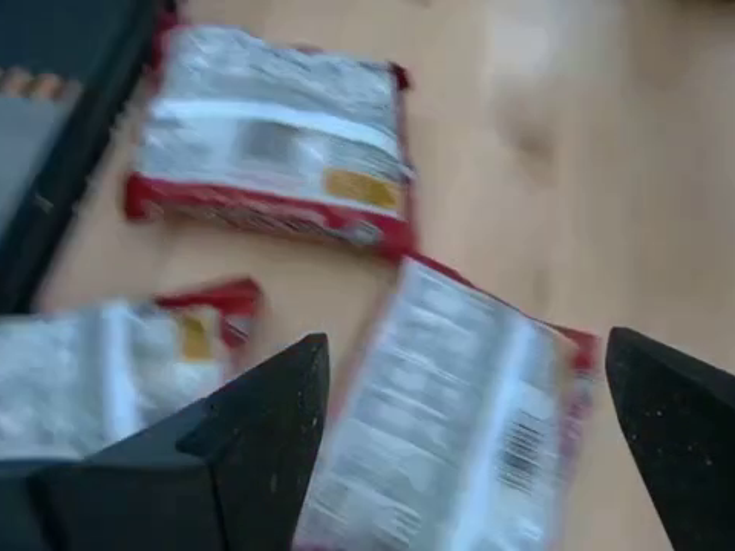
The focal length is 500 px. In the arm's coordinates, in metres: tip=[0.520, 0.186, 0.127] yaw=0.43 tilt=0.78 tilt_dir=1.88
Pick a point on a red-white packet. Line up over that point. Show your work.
Red-white packet: pixel (452, 421)
Going straight down, the gripper lands at: (423, 418)
Gap right in the picture ≈ 0.012 m
Gap up in the picture ≈ -0.001 m
Picture right, in the arm's axes = (cos(yaw), sin(yaw)) = (cos(0.43), sin(0.43)) = (0.909, 0.417)
Picture up, in the arm's axes = (-sin(yaw), cos(yaw)) = (-0.417, 0.909)
Move = gap right × picture right + gap up × picture up = 0.012 × (0.909, 0.417) + (-0.001) × (-0.417, 0.909) = (0.011, 0.004) m
New position = tip + move = (0.520, 0.186) + (0.011, 0.004) = (0.531, 0.190) m
Distance to move = √(0.011² + 0.004²) = 0.012 m
Already lined up (within 0.02 m)? 0.012 < 0.02, so yes
